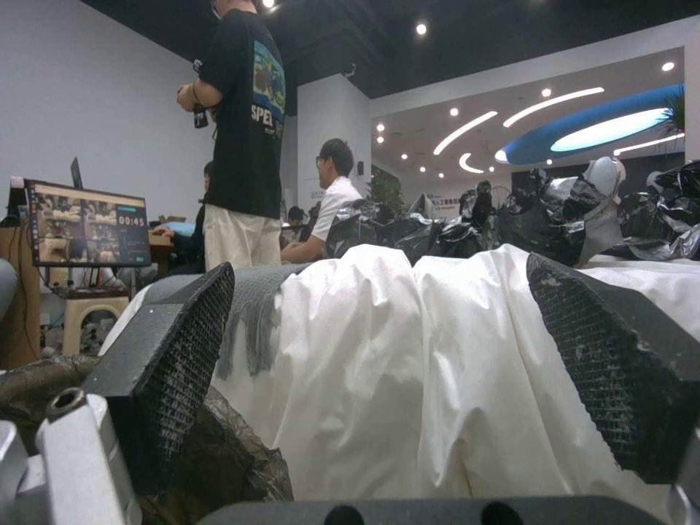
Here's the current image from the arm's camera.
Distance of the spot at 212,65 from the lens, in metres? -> 1.202 m.
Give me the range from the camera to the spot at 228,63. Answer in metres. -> 1.192 m.
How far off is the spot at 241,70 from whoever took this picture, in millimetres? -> 1210 mm.
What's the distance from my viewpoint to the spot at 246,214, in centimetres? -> 127.8 cm.
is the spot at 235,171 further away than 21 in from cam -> Yes.
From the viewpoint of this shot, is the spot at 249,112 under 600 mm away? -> No.
